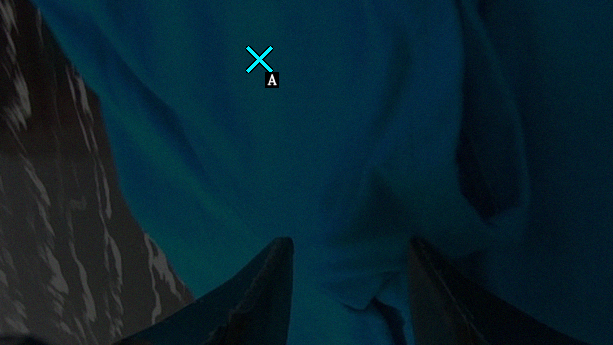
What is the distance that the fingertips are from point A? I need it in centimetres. 6.8
